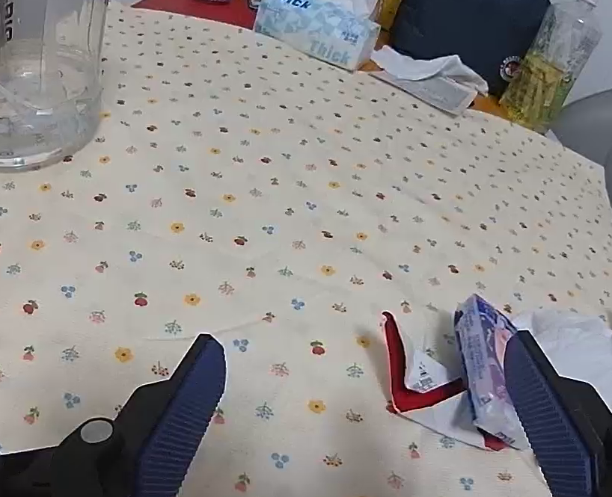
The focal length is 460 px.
Out of the point at (541, 418) and the point at (600, 114), closest to the camera is the point at (541, 418).
The point at (541, 78) lies at roughly 0.545 metres from the camera.
Measured from the camera, the point at (432, 483) is 0.184 metres away.
Compared with the point at (63, 112), the point at (255, 69) is farther from the lens by 0.191 metres.
In camera coordinates, the point at (108, 88) has a depth of 0.340 metres.
